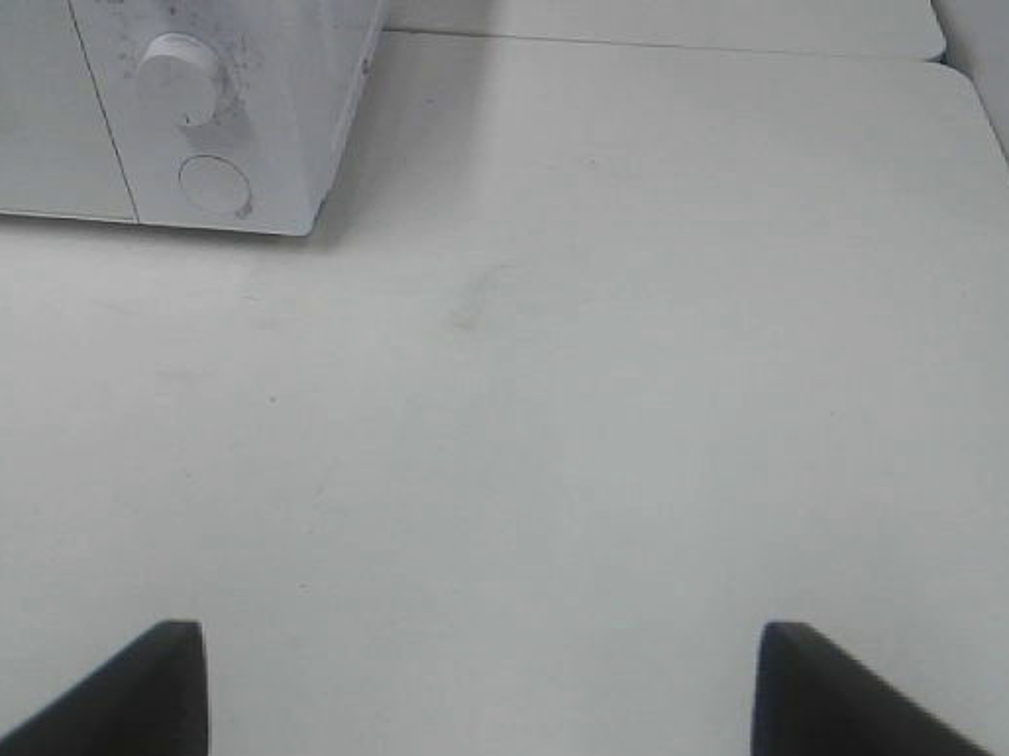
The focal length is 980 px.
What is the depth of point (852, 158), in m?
0.607
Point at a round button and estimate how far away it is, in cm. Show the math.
Position in the image: (216, 187)
Edges: (181, 182), (247, 187)
Size in the image = √((247 − 181)² + (187 − 182)²) = 66 px
Real size ≈ 3.4 cm
Depth = focal length × real size / size in the image = 980 × 3.4 / 66 = 50.5 cm
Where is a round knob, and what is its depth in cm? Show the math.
Position in the image: (181, 73)
Edges: (136, 79), (226, 79)
Size in the image = 226 − 136 = 90 px
Real size ≈ 3.9 cm
Depth = focal length × real size / size in the image = 980 × 3.9 / 90 = 42.5 cm
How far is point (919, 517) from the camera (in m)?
0.429
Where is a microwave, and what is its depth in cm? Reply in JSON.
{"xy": [159, 112], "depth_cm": 44.9}
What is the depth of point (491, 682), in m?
0.374
